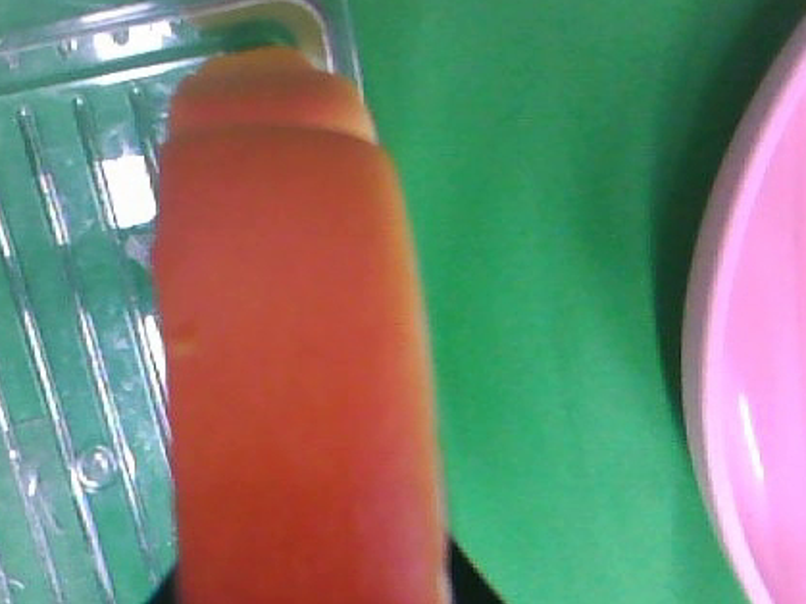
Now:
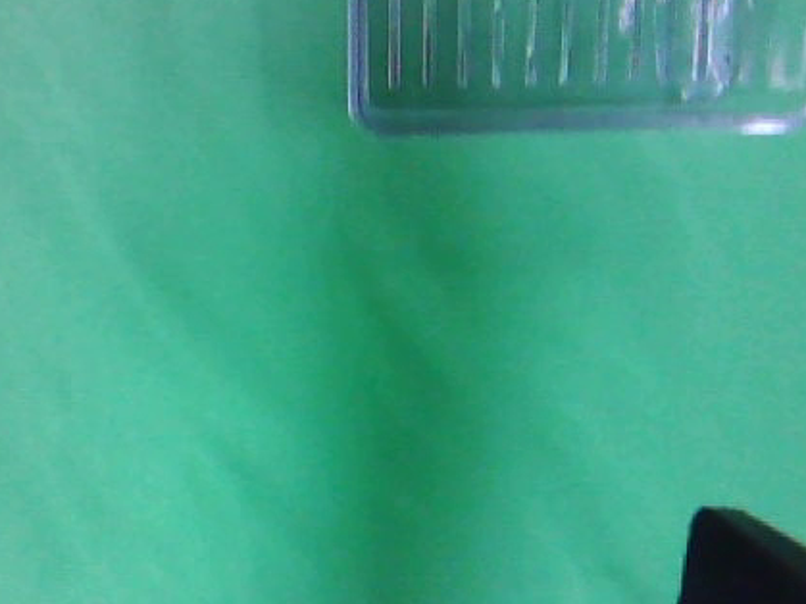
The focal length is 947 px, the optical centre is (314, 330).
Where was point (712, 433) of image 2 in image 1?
out of view
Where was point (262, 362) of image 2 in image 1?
out of view
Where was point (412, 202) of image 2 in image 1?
out of view
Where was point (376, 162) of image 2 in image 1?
out of view
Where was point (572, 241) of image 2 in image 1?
out of view
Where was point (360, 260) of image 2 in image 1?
out of view
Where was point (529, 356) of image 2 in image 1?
out of view
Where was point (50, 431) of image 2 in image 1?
out of view
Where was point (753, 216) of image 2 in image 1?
out of view
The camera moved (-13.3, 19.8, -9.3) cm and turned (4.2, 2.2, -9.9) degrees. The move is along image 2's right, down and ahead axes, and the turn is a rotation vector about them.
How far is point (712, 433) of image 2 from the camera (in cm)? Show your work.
Match in image 1: out of view, so can't triangulate
Depth by eye ≈ 33.9 cm
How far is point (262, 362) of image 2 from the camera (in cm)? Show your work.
Match in image 1: out of view, so can't triangulate
Depth by eye ≈ 32.6 cm
